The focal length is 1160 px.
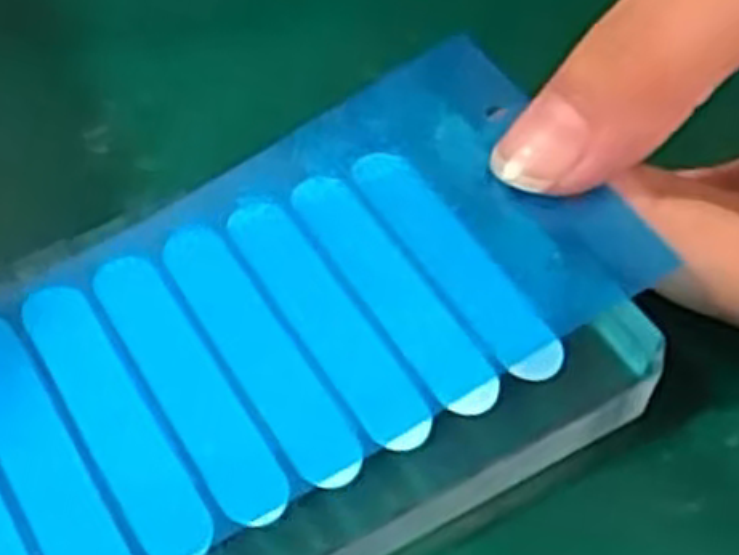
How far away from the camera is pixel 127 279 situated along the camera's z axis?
0.18 meters

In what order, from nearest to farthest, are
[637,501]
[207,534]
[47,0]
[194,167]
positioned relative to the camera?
[207,534]
[637,501]
[194,167]
[47,0]

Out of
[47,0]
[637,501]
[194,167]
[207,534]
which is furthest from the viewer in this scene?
[47,0]

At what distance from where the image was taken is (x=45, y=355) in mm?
174

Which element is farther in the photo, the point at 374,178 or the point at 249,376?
the point at 374,178

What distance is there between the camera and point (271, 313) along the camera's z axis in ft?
0.60

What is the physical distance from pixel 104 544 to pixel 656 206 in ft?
0.30

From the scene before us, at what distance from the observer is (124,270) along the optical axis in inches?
7.28

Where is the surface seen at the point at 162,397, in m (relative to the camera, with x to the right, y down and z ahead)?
(-0.031, 0.018, 0.172)

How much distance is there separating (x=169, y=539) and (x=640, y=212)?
82 millimetres

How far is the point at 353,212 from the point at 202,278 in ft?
0.09

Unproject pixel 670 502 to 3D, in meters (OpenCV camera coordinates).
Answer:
(0.045, 0.034, 0.179)

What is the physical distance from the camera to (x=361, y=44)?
0.23m

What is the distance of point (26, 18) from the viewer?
23.7 centimetres

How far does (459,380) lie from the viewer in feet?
0.57

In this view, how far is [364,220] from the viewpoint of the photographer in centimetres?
19.4

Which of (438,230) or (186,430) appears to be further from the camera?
(438,230)

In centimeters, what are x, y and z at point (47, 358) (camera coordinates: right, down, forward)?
(-4.9, 1.2, 17.3)

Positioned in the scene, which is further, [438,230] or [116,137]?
[116,137]

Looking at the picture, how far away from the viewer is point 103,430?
16.7 cm

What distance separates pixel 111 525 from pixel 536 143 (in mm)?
81

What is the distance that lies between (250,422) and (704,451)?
7.1 centimetres
